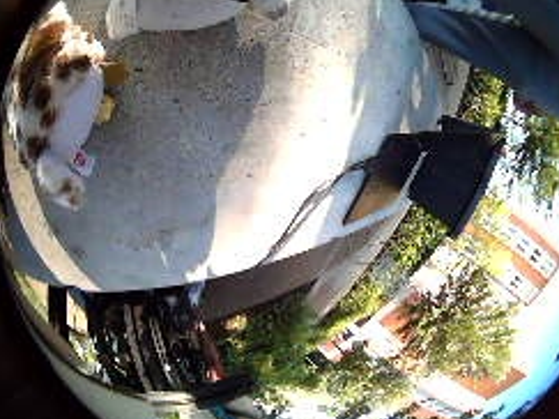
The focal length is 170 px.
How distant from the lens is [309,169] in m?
0.248

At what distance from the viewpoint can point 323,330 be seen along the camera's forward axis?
548.4cm

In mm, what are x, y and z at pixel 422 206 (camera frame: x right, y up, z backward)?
(638, -13, -630)

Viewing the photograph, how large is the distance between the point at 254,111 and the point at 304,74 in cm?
7.2

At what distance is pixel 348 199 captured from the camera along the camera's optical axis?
0.380 metres

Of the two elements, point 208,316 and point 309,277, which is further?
point 309,277

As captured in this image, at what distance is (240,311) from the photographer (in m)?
1.775

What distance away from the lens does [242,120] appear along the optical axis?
0.156 m

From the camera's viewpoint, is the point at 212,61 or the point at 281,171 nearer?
the point at 212,61

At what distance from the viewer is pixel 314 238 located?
1.339ft

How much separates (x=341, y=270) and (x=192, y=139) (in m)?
3.016

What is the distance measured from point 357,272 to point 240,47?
433.5 centimetres

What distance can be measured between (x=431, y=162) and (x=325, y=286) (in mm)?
2695

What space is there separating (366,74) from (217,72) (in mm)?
217

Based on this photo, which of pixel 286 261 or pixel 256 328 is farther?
pixel 256 328

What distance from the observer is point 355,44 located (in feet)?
0.484

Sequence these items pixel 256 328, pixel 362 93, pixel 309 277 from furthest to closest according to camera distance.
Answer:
pixel 309 277 > pixel 256 328 > pixel 362 93

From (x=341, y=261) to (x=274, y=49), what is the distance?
263.3cm

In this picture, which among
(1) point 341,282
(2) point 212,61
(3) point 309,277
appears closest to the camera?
(2) point 212,61

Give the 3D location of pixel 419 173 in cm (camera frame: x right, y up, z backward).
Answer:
(62.5, 13.4, -61.1)

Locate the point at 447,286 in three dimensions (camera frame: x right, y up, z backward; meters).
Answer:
(4.430, -2.466, -3.279)

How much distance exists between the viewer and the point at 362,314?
179.28 inches

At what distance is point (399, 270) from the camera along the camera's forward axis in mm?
3676
